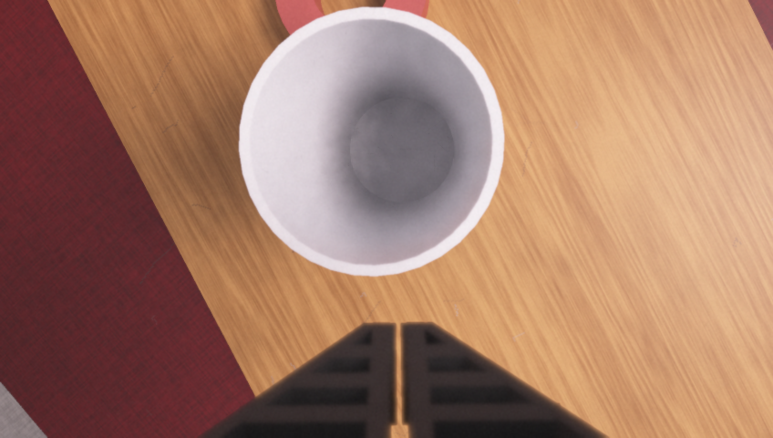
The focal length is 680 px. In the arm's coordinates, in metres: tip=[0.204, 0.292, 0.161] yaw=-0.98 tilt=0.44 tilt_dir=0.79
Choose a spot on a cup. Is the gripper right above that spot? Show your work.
Cup: at (371, 141)
Spot straight below the gripper: (433, 236)
Error right in the image: about -0.026 m
Error up in the image: about 0.042 m
Image right, in the arm's axes = (cos(yaw), sin(yaw)) = (cos(-0.98), sin(-0.98)) = (0.557, -0.830)
Image up, in the arm's axes = (-sin(yaw), cos(yaw)) = (0.830, 0.557)
Move = error right * image right + error up * image up = -0.026 * (0.557, -0.830) + 0.042 * (0.830, 0.557) = (0.020, 0.045) m
Target = tip + move = (0.204, 0.292) + (0.020, 0.045) = (0.224, 0.337) m
Length of the move = sqrt(0.020^2 + 0.045^2) = 0.049 m
Lined up (within 0.02 m)? 0.049 >= 0.02, so no
